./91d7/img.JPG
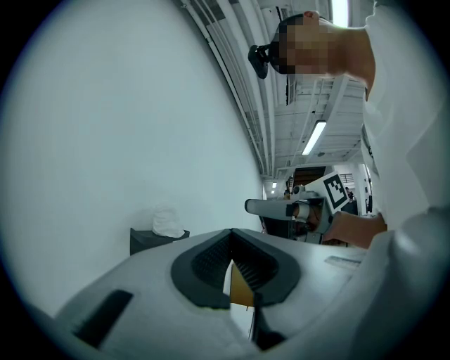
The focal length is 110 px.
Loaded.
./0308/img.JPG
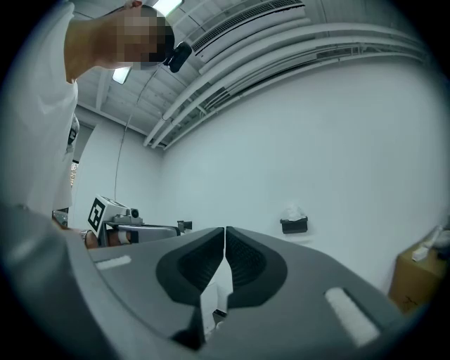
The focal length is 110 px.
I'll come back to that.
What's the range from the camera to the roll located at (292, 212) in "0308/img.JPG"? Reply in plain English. Looks like 0.571m.
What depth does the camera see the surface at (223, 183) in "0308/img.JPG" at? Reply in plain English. The depth is 1.061m.
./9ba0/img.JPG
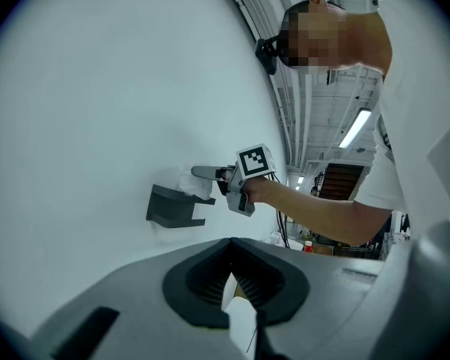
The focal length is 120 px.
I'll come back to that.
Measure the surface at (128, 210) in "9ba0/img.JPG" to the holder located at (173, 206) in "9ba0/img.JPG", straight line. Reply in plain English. About 0.125m apart.
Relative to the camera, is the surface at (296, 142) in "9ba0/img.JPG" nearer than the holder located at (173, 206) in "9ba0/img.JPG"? No
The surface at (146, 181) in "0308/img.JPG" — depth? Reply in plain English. 1.835m, roughly.
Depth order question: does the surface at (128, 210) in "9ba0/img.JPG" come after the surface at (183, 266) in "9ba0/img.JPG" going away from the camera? Yes
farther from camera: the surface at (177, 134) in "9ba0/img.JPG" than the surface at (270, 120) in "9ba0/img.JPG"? No
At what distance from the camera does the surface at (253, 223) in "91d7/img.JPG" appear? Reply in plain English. Depth: 2.083m.
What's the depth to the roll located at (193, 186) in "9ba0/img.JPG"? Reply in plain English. The roll located at (193, 186) in "9ba0/img.JPG" sits about 0.293m away.
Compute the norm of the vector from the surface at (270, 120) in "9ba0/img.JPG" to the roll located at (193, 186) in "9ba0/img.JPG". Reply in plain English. roughly 1.469m
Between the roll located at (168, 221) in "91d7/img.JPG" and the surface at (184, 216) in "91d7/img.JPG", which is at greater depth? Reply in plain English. My answer is the surface at (184, 216) in "91d7/img.JPG".
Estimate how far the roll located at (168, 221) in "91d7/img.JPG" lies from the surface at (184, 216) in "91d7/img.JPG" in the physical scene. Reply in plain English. Straight line: 0.188m.
